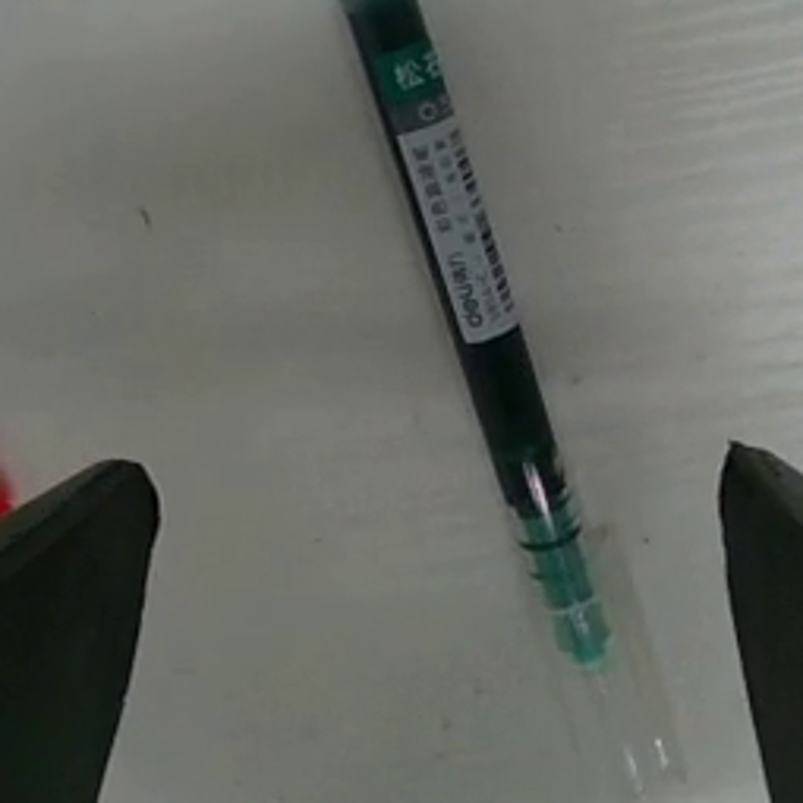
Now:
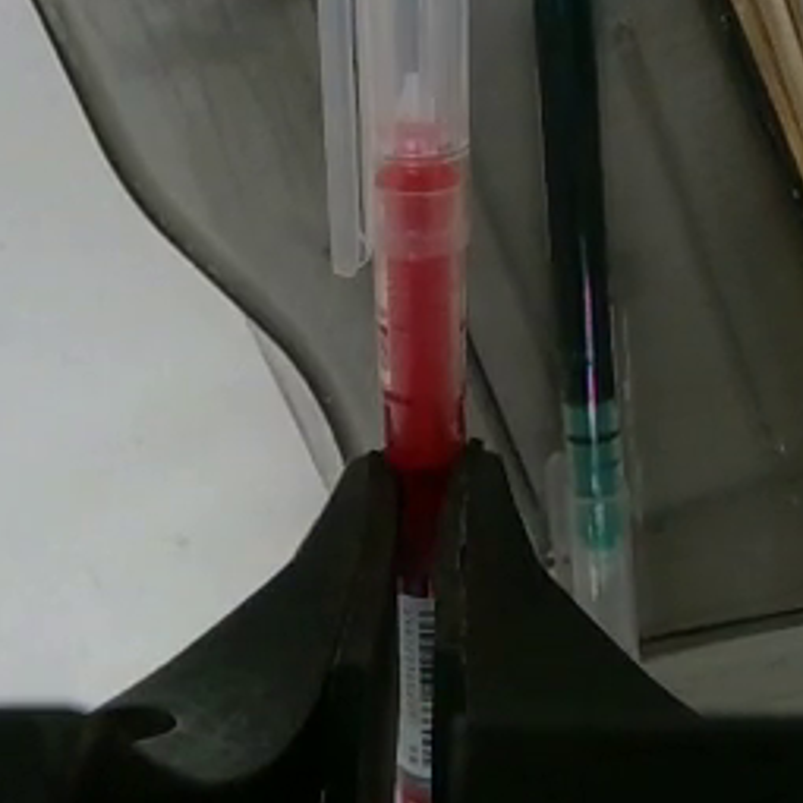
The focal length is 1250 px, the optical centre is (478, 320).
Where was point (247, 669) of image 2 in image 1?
on the gripper
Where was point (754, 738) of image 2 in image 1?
on the gripper
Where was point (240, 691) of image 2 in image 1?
on the gripper
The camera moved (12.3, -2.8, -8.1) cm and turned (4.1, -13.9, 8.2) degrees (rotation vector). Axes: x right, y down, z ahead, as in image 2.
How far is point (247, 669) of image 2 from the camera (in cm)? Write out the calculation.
Same point in image 1: it moves with the camera, so can't triangulate
Estimated depth ≈ 8.4 cm
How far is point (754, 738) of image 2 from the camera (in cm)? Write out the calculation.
Same point in image 1: it moves with the camera, so can't triangulate
Estimated depth ≈ 3.4 cm
